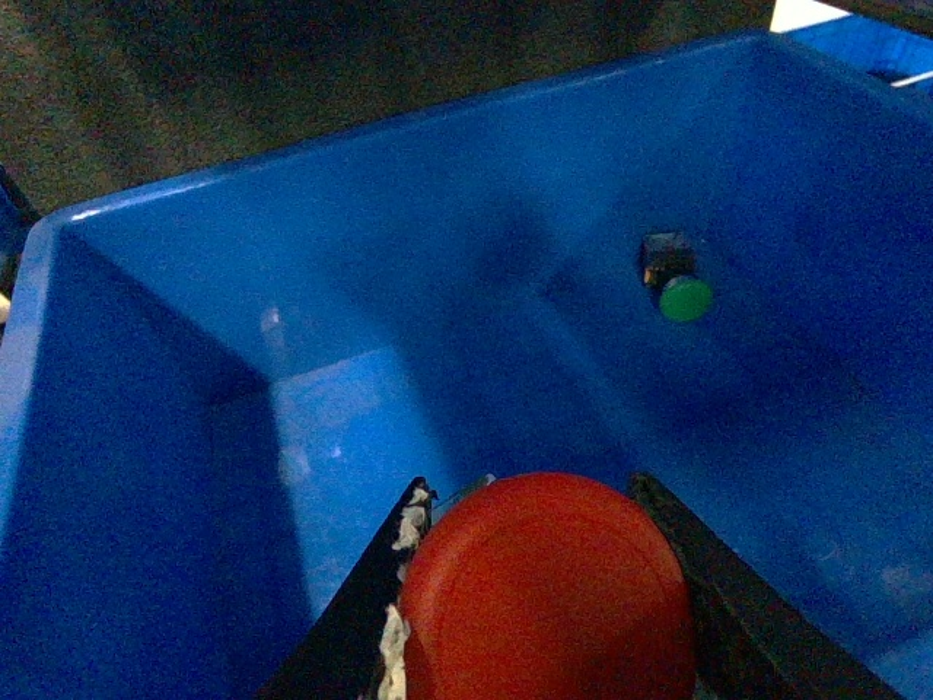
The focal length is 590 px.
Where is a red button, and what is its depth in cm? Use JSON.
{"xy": [547, 592], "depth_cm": 7.1}
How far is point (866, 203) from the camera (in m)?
0.337
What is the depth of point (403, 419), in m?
0.394
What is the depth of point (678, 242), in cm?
44.7
